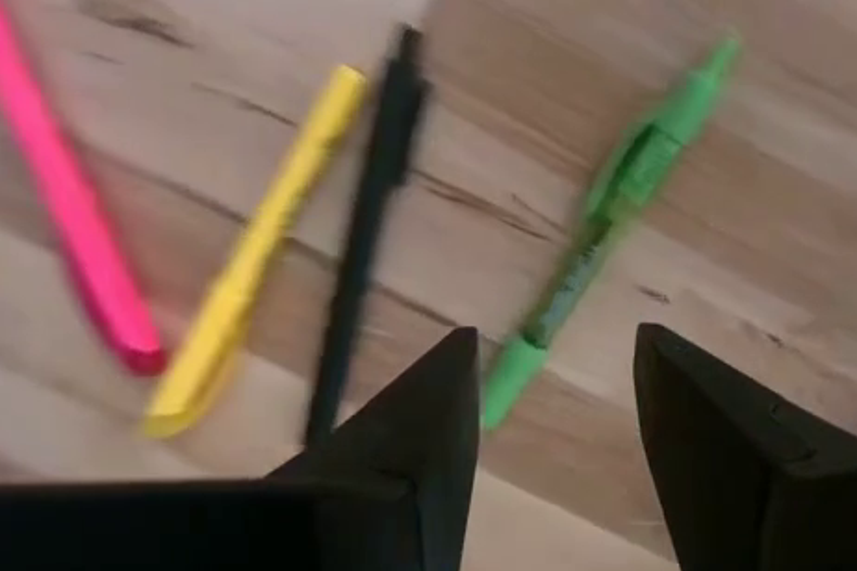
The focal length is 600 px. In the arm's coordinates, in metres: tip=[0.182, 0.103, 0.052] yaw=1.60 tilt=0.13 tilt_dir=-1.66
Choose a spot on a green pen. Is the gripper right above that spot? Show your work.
Green pen: at (607, 245)
Where the gripper would land: (564, 231)
Offset right in the image ≈ 0.013 m
Offset up in the image ≈ -0.003 m
Image right, in the arm's axes = (cos(yaw), sin(yaw)) = (cos(1.60), sin(1.60)) = (-0.029, 1.000)
Image up, in the arm's axes = (-sin(yaw), cos(yaw)) = (-1.000, -0.029)
Move = offset right · image right + offset up · image up = 0.013 · (-0.029, 1.000) + (-0.003) · (-1.000, -0.029) = (0.003, 0.013) m
Target = tip + move = (0.182, 0.103) + (0.003, 0.013) = (0.185, 0.116) m
Distance to move = √(0.003² + 0.013²) = 0.013 m
Lined up (within 0.02 m)? 0.013 < 0.02, so yes
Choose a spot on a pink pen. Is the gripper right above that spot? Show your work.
Pink pen: at (43, 171)
Where the gripper would land: (564, 231)
Offset right in the image ≈ -0.151 m
Offset up in the image ≈ 0.016 m
Image right, in the arm's axes = (cos(yaw), sin(yaw)) = (cos(1.60), sin(1.60)) = (-0.029, 1.000)
Image up, in the arm's axes = (-sin(yaw), cos(yaw)) = (-1.000, -0.029)
Move = offset right · image right + offset up · image up = -0.151 · (-0.029, 1.000) + 0.016 · (-1.000, -0.029) = (-0.012, -0.151) m
Target = tip + move = (0.182, 0.103) + (-0.012, -0.151) = (0.170, -0.048) m
Distance to move = √((-0.012)² + (-0.151)²) = 0.151 m
Lined up (within 0.02 m)? 0.151 ≥ 0.02, so no
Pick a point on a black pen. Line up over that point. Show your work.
Black pen: at (364, 206)
Where the gripper would land: (564, 231)
Offset right in the image ≈ -0.056 m
Offset up in the image ≈ 0.007 m
Image right, in the arm's axes = (cos(yaw), sin(yaw)) = (cos(1.60), sin(1.60)) = (-0.029, 1.000)
Image up, in the arm's axes = (-sin(yaw), cos(yaw)) = (-1.000, -0.029)
Move = offset right · image right + offset up · image up = -0.056 · (-0.029, 1.000) + 0.007 · (-1.000, -0.029) = (-0.005, -0.056) m
Target = tip + move = (0.182, 0.103) + (-0.005, -0.056) = (0.177, 0.047) m
Distance to move = √((-0.005)² + (-0.056)²) = 0.056 m
Lined up before the move (within 0.02 m)? 0.056 ≥ 0.02, so no
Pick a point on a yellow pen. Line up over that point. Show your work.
Yellow pen: at (255, 273)
Where the gripper would land: (564, 231)
Offset right in the image ≈ -0.090 m
Offset up in the image ≈ -0.014 m
Image right, in the arm's axes = (cos(yaw), sin(yaw)) = (cos(1.60), sin(1.60)) = (-0.029, 1.000)
Image up, in the arm's axes = (-sin(yaw), cos(yaw)) = (-1.000, -0.029)
Move = offset right · image right + offset up · image up = -0.090 · (-0.029, 1.000) + (-0.014) · (-1.000, -0.029) = (0.017, -0.090) m
Target = tip + move = (0.182, 0.103) + (0.017, -0.090) = (0.199, 0.013) m
Distance to move = √(0.017² + (-0.090)²) = 0.092 m
Lined up before the move (within 0.02 m)? 0.092 ≥ 0.02, so no
